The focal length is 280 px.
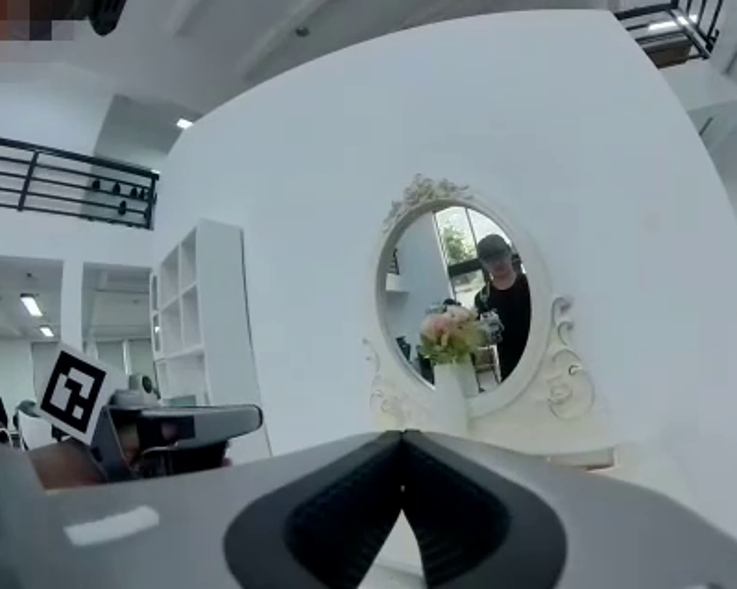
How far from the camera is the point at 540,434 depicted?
589 mm

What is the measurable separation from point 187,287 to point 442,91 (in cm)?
147.4

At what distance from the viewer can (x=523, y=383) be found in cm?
61.6

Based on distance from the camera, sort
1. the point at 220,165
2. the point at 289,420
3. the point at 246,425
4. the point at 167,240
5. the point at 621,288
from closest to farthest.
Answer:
the point at 246,425 < the point at 621,288 < the point at 289,420 < the point at 220,165 < the point at 167,240

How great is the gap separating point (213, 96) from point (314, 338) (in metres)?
5.398

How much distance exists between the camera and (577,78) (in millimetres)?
560

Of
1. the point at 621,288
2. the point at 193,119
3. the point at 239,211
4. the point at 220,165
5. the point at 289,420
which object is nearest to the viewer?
the point at 621,288

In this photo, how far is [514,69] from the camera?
0.669 metres

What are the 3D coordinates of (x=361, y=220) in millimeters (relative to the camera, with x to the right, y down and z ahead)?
(-29, -266, 988)

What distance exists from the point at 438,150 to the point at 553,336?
0.657 meters

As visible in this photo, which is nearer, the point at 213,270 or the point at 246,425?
the point at 246,425

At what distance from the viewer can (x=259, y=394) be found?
133.8 cm

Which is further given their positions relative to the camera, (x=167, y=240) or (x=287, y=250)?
(x=167, y=240)

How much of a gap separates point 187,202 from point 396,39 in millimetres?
2044

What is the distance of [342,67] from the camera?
3.705 feet

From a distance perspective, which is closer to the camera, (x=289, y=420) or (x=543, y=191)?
(x=543, y=191)

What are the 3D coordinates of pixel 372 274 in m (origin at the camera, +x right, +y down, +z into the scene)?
(0.011, -0.066, 0.906)

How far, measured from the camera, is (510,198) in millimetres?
683

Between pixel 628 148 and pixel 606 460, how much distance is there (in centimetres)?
78.3

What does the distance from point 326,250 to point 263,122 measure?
105.7 cm

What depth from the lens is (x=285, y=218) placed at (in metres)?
1.260

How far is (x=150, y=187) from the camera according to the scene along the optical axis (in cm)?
307.0

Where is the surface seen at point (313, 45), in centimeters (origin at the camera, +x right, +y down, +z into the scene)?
(-101.4, -406.1, 366.9)
